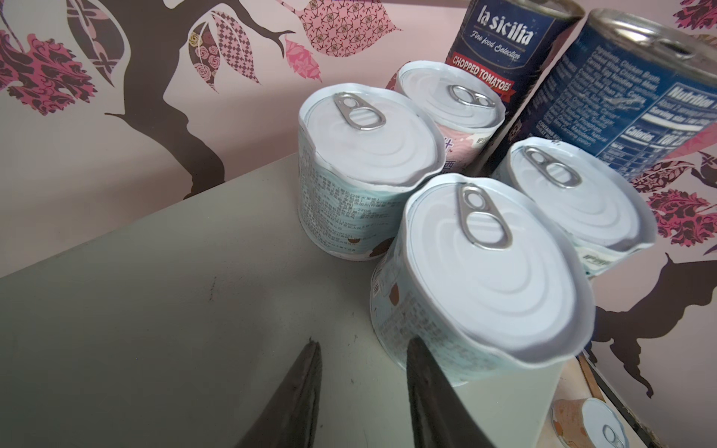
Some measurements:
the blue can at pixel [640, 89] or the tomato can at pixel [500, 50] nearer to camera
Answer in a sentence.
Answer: The blue can is the nearer one.
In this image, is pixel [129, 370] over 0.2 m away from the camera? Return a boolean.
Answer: False
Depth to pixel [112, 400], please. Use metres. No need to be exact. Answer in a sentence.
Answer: I'd estimate 0.10 m.
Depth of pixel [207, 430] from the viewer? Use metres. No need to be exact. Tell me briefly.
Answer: 0.10 m.
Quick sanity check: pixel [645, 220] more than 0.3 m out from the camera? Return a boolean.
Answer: False
